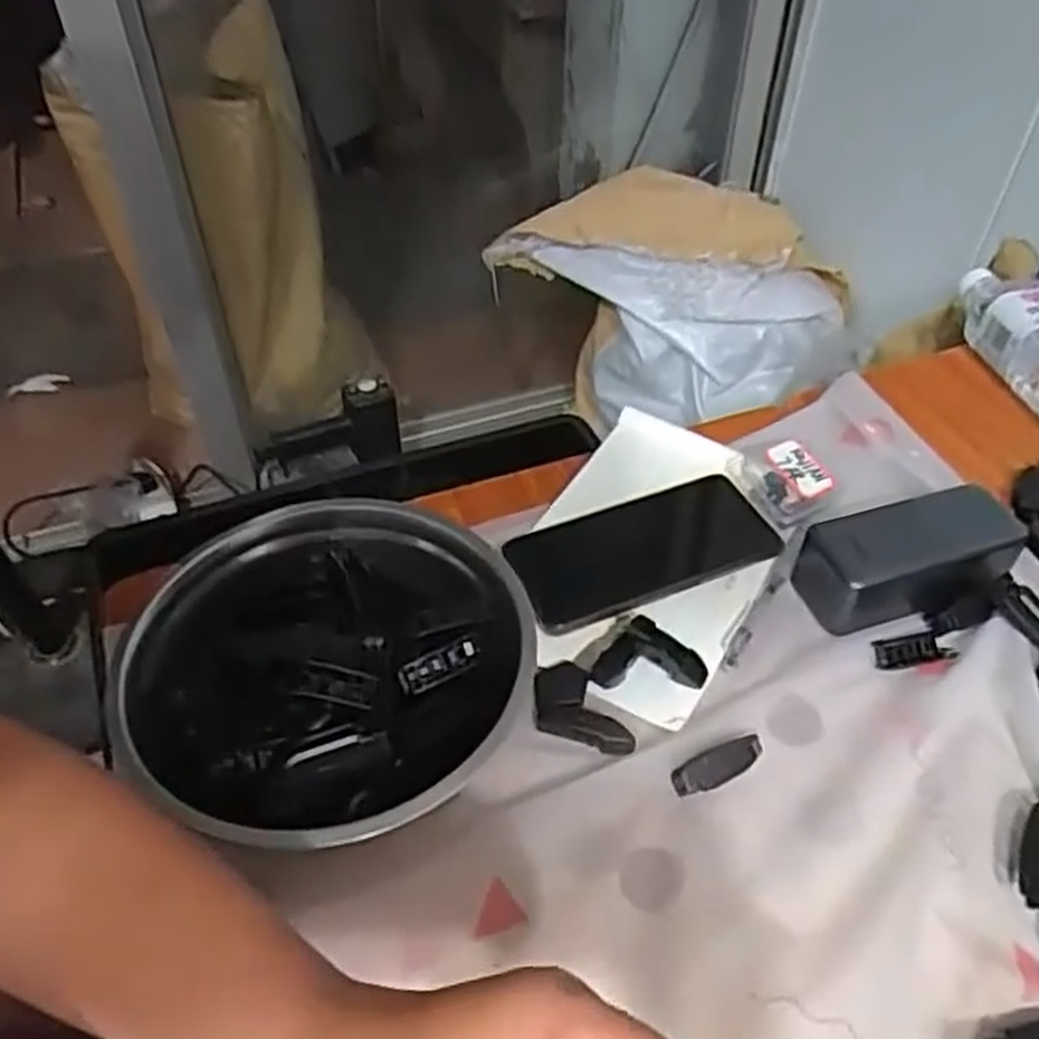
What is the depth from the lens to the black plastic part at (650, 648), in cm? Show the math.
Opposite edges: (589, 670), (708, 670)
Physical size parallel to the image plane ≈ 6.9 cm
Apparent size = 708 − 589 = 119 px
Focal length ≈ 870 px
Distance from the camera = focal length × physical size / apparent size = 870 × 6.9 / 119 = 50.4 cm
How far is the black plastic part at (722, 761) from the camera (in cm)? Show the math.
Opposite edges: (673, 787), (760, 743)
Physical size parallel to the image plane ≈ 5.2 cm
Apparent size = √((760 − 673)² + (787 − 743)²) = 97 px
Distance from the camera = focal length × physical size / apparent size = 870 × 5.2 / 97 = 46.6 cm
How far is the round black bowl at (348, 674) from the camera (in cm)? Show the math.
Opposite edges: (108, 674), (532, 674)
Physical size parallel to the image plane ≈ 22.6 cm
Apparent size = 532 − 108 = 424 px
Distance from the camera = focal length × physical size / apparent size = 870 × 22.6 / 424 = 46.4 cm
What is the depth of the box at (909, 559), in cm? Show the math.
Opposite edges: (794, 590), (1026, 527)
Physical size parallel to the image plane ≈ 14.8 cm
Apparent size = √((1026 − 794)² + (590 − 527)²) = 240 px
Distance from the camera = focal length × physical size / apparent size = 870 × 14.8 / 240 = 53.6 cm
